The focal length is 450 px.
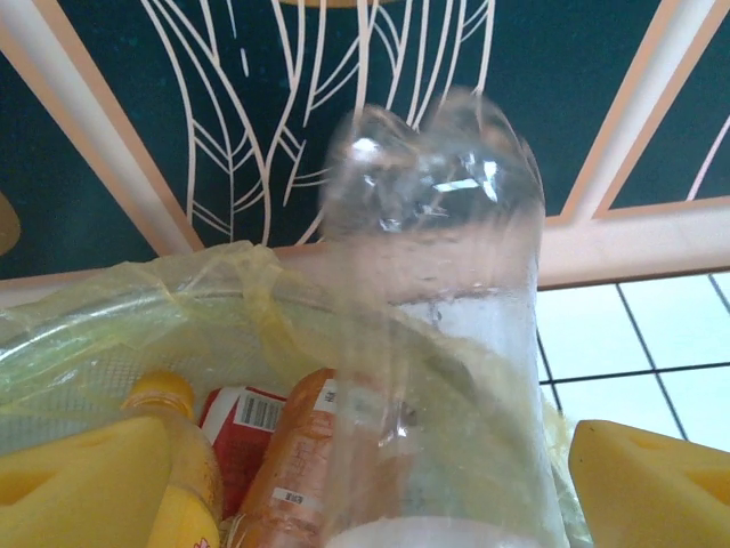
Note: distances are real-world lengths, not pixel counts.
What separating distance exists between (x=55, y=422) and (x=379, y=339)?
0.139 metres

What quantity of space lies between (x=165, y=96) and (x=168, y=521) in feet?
0.736

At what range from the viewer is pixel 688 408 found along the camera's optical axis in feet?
1.334

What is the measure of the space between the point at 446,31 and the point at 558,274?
0.306 meters

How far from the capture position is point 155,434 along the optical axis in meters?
0.089

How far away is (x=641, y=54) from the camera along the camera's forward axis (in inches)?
10.53

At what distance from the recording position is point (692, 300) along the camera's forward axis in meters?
0.462

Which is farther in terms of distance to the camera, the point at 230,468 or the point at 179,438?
the point at 230,468

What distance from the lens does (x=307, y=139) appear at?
29.7 cm

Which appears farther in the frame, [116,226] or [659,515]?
[116,226]

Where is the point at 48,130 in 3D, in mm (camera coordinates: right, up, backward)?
(-191, 88, -271)

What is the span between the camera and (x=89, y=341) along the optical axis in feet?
0.582

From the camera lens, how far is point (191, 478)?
0.496 ft

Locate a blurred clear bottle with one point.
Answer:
(439, 285)

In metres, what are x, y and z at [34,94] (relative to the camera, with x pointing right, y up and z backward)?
(-0.184, 0.102, -0.250)

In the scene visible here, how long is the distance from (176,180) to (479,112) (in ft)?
0.695

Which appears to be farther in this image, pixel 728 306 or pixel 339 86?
pixel 728 306

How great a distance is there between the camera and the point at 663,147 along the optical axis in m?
0.335
